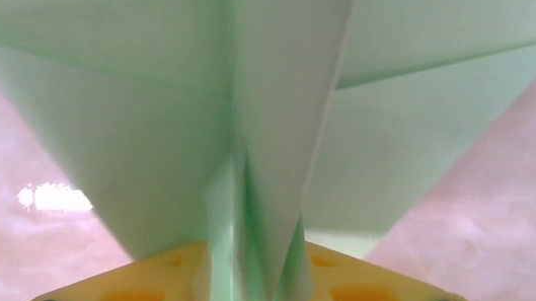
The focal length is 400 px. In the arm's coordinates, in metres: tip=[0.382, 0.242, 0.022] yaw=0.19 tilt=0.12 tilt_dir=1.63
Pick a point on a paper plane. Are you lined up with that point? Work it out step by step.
Paper plane: at (287, 44)
Spot straight below the gripper: (249, 259)
Offset right in the image ≈ 0.008 m
Offset up in the image ≈ 0.049 m
Image right, in the arm's axes = (cos(yaw), sin(yaw)) = (cos(0.19), sin(0.19)) = (0.982, 0.189)
Image up, in the arm's axes = (-sin(yaw), cos(yaw)) = (-0.189, 0.982)
Move = offset right × image right + offset up × image up = 0.008 × (0.982, 0.189) + 0.049 × (-0.189, 0.982) = (-0.001, 0.050) m
New position = tip + move = (0.382, 0.242) + (-0.001, 0.050) = (0.381, 0.292) m
Length of the move = √((-0.001)² + 0.050²) = 0.050 m
Lined up (within 0.02 m)? 0.050 ≥ 0.02, so no
